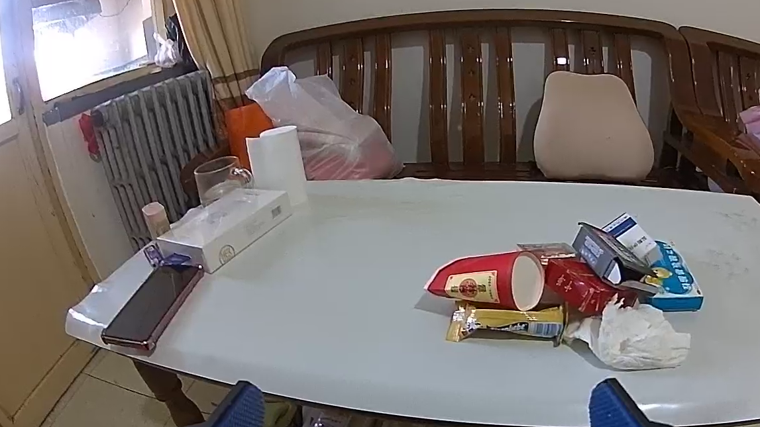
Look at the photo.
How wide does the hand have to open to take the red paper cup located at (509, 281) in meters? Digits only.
0.043

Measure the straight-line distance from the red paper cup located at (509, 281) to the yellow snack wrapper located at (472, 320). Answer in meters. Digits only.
0.048

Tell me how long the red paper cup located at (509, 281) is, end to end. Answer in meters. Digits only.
0.095

